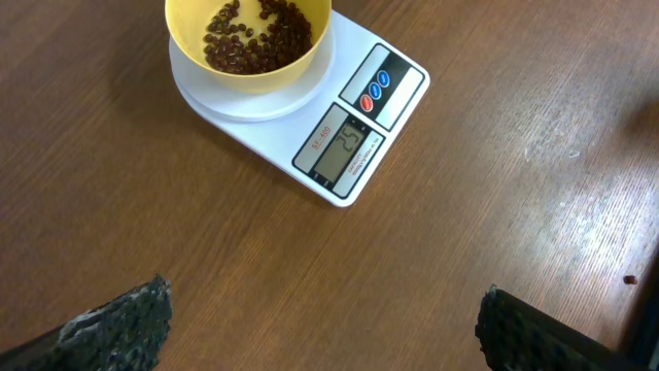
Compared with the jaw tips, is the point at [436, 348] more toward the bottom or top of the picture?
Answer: The point at [436, 348] is nearer the bottom of the picture than the jaw tips.
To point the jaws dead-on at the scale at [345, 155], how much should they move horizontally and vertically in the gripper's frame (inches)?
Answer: You'd move 0.5 inches to the right and 1.2 inches down.
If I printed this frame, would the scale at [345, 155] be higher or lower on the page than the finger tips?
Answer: The scale at [345, 155] is higher in the frame.
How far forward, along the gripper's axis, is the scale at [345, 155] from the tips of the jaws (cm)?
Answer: Something like 19.8 centimeters.
